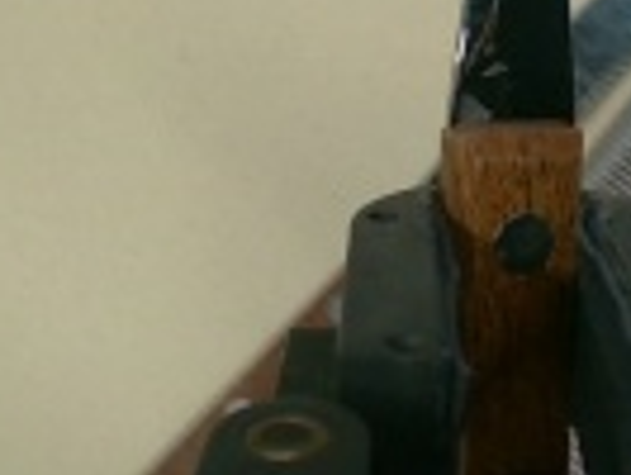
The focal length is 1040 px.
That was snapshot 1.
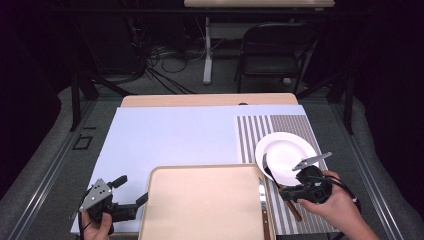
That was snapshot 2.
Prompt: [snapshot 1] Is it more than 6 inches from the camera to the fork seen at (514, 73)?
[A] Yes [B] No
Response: [B]

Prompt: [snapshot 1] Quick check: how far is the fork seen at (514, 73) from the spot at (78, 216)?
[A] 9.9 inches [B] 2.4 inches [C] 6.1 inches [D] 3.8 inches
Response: [C]

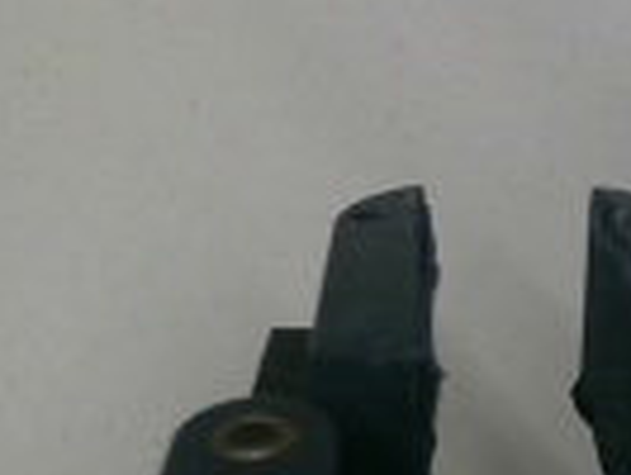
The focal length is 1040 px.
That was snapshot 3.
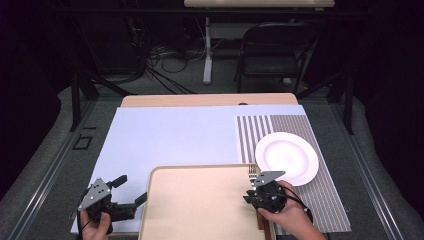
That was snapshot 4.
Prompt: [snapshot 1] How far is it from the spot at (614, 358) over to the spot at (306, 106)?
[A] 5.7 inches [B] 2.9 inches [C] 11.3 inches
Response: [A]

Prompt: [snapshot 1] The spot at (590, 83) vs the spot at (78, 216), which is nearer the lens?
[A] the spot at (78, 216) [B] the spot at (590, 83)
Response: [B]

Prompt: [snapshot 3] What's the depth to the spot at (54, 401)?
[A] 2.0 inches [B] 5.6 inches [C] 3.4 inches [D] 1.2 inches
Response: [B]

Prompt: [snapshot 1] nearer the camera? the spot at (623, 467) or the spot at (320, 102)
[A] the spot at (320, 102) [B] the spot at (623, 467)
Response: [B]

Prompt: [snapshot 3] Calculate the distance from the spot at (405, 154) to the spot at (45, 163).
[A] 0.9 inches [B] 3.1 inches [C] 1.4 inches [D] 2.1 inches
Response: [D]

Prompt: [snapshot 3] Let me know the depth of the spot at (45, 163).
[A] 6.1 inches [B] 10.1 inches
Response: [A]

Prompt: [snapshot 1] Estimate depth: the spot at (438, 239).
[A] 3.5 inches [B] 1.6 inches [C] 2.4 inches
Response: [A]

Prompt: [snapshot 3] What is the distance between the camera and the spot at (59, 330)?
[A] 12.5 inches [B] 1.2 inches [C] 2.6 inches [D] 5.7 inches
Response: [D]

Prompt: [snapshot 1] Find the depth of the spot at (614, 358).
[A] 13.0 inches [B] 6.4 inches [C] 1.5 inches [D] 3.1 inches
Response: [D]

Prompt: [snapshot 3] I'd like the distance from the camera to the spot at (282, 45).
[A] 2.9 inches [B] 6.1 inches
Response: [B]

